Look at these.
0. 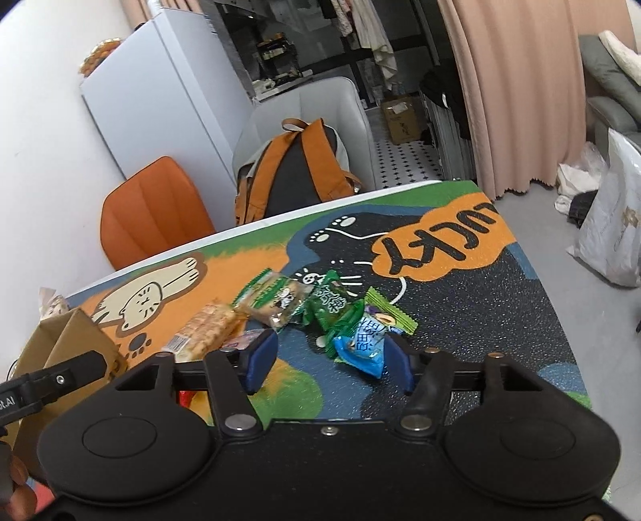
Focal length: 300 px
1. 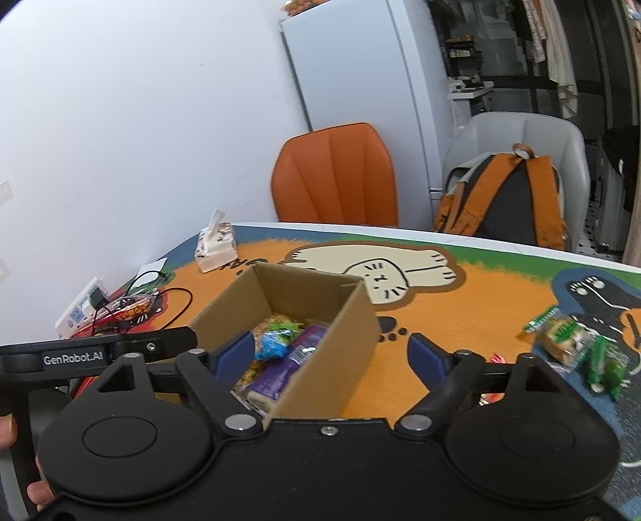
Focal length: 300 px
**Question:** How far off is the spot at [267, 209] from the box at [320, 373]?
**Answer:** 97 centimetres.

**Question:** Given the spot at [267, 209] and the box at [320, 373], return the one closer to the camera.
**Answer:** The box at [320, 373].

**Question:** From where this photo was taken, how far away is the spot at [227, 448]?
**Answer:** 5 centimetres.

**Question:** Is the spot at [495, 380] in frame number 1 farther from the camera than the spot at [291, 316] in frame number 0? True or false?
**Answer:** False.

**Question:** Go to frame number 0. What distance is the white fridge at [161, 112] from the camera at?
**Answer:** 89 centimetres.

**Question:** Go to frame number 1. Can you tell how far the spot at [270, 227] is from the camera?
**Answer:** 73 centimetres.

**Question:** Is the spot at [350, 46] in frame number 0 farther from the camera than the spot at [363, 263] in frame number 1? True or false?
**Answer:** True.

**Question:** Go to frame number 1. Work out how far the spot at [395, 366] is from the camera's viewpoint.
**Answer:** 31 centimetres.

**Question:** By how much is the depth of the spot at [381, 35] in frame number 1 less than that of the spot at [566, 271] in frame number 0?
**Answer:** 14 centimetres.

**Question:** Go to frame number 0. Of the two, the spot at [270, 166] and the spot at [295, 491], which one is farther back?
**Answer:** The spot at [270, 166].

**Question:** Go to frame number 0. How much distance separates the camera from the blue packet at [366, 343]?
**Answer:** 19 centimetres.

